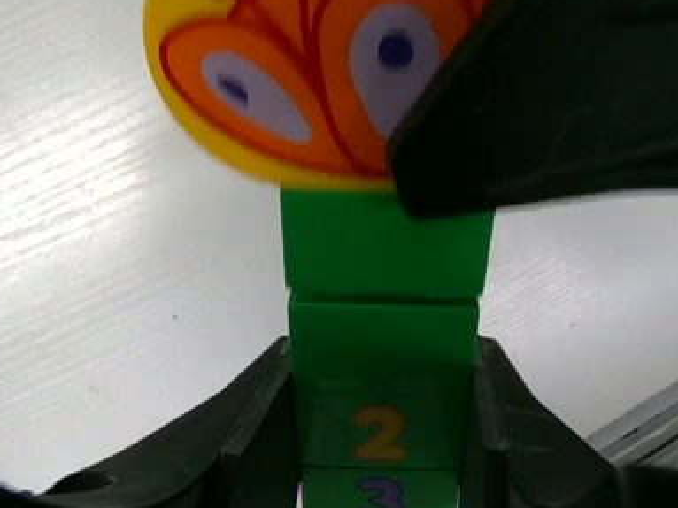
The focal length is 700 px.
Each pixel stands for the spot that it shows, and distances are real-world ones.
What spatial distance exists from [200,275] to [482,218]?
0.205m

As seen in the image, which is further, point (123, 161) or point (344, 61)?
point (123, 161)

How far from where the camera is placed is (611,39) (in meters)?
0.076

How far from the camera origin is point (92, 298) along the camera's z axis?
28.6cm

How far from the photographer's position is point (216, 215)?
293mm

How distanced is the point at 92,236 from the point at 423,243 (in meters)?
0.206

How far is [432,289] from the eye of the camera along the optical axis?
0.371ft

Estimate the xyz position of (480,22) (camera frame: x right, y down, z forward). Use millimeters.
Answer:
(16, -27, 80)

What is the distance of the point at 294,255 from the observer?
4.39 inches

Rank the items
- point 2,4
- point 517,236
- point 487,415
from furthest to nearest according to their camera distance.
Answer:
point 517,236 > point 2,4 > point 487,415

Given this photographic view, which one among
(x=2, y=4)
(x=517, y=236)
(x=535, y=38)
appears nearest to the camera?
(x=535, y=38)

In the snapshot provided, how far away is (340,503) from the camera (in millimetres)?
135

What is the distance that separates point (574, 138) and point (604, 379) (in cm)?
29.6

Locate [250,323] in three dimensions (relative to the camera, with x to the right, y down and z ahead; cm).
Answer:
(-3.7, 3.0, 30.2)

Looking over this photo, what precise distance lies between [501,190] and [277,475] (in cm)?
6.0

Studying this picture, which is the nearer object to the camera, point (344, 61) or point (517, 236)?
point (344, 61)

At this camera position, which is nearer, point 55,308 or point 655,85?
point 655,85

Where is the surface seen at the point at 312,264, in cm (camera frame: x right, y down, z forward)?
(-0.4, 0.2, 11.2)

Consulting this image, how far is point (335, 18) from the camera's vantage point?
8.5 cm

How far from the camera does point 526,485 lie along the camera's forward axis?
0.229 ft

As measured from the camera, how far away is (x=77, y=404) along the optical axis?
290mm

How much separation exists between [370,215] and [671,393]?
31.9 centimetres

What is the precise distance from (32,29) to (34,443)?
0.161 m
